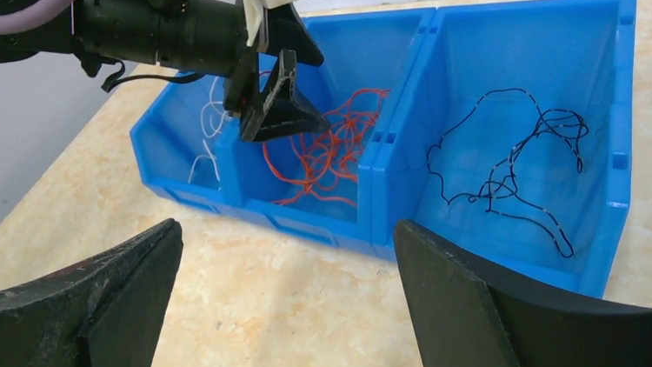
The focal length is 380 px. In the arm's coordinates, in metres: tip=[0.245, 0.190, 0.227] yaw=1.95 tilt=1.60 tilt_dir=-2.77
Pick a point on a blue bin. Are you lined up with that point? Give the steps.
Blue bin: pixel (551, 46)
Where the gripper would land if lowered straight down: (389, 366)
Offset right in the image ≈ 0.202 m
Offset up in the image ≈ 0.229 m
Image right, in the arm's axes = (cos(yaw), sin(yaw)) = (cos(1.95), sin(1.95)) = (-0.370, 0.929)
Image up, in the arm's axes = (-sin(yaw), cos(yaw)) = (-0.929, -0.370)
Move = offset right × image right + offset up × image up = 0.202 × (-0.370, 0.929) + 0.229 × (-0.929, -0.370) = (-0.287, 0.103) m
Goal = tip + move = (0.245, 0.190) + (-0.287, 0.103) = (-0.042, 0.293) m
Distance to move = √((-0.287)² + 0.103²) = 0.305 m
Lined up (within 0.02 m)? 0.305 ≥ 0.02, so no
